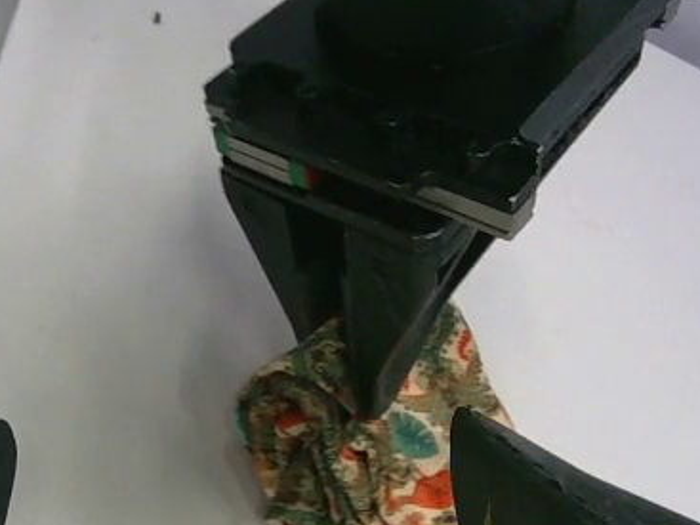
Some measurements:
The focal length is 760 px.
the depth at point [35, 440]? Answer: The depth is 19.8 centimeters.
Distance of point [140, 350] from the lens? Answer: The camera is 23.2 centimeters from point [140, 350].
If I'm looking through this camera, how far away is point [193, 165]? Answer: Around 28.9 centimeters.
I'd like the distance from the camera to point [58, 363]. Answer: 21.5 centimeters or so.
